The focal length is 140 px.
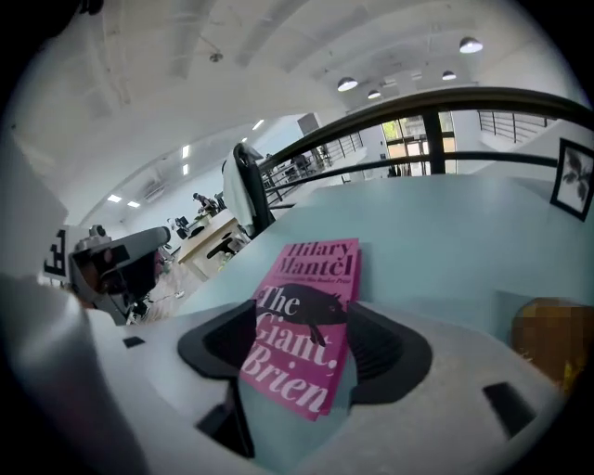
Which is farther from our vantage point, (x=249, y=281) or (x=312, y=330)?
(x=249, y=281)

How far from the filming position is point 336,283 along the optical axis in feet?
0.588

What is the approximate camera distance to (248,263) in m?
0.386

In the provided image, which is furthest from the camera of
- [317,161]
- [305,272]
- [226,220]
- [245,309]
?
[317,161]

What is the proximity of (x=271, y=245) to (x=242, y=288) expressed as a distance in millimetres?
154

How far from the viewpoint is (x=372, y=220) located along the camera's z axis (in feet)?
1.006

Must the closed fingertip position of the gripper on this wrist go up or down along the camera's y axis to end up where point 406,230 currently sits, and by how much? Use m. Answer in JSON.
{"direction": "up", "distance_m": 0.057}

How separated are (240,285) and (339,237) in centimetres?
26.2

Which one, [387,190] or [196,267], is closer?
[387,190]

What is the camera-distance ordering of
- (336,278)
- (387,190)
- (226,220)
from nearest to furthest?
(336,278) < (387,190) < (226,220)

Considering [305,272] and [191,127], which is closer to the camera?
[305,272]

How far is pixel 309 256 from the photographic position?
0.247m

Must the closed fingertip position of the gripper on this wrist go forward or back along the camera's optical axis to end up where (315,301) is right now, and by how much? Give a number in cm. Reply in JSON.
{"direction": "forward", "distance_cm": 6.1}

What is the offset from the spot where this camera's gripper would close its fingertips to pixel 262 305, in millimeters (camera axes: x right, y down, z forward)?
(-48, 59, 90)

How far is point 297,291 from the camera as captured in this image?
0.634 feet

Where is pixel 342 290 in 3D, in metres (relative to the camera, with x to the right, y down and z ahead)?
(0.057, 0.074, 0.166)

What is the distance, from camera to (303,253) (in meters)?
0.262

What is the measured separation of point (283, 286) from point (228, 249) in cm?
103.6

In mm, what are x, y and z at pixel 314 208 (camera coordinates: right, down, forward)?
(59, -91, 508)

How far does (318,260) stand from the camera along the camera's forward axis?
22.9cm

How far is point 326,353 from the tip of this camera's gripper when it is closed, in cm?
7.3

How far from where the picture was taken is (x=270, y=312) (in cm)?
18.0

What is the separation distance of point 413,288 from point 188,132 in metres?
3.663

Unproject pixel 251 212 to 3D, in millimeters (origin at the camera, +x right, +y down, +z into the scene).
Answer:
(-275, -116, 787)

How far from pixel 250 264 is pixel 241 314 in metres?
0.327

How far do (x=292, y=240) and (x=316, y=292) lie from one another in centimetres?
22.1

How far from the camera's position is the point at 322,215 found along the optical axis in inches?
17.12
